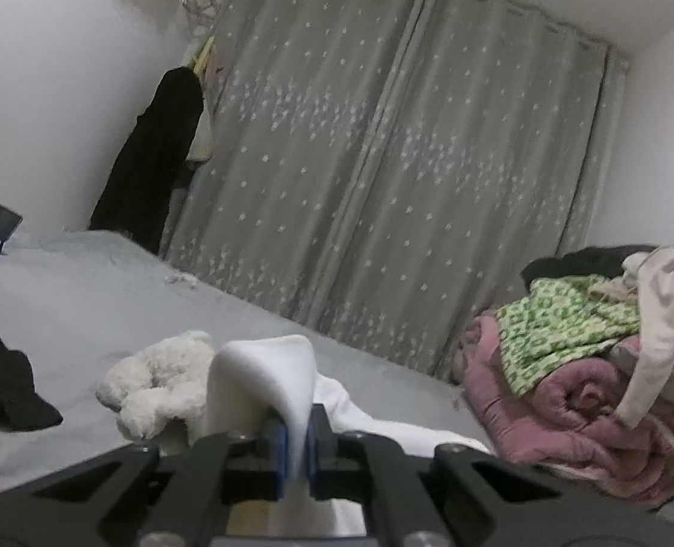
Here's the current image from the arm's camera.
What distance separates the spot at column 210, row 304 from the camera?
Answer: 1301 millimeters from the camera.
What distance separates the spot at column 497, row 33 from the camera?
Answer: 2331 millimeters from the camera.
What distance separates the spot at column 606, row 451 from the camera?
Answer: 796 millimeters from the camera.
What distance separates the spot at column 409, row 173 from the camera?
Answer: 2396 millimeters from the camera.
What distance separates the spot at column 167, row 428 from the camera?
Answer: 529 millimeters from the camera.
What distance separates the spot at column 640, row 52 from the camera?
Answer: 2143 millimeters from the camera.
